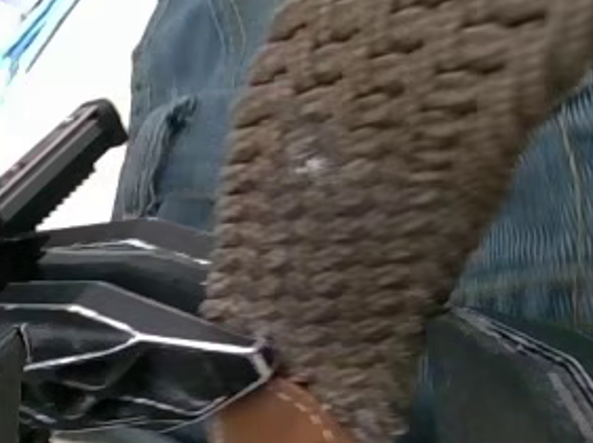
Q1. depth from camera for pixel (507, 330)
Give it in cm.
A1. 8.9cm

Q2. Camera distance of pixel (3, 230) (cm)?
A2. 16.4cm

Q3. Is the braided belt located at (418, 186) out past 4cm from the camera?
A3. yes

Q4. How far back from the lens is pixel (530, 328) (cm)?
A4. 8.8cm

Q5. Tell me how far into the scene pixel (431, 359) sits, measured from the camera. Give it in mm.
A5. 108mm

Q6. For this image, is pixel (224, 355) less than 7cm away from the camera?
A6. no

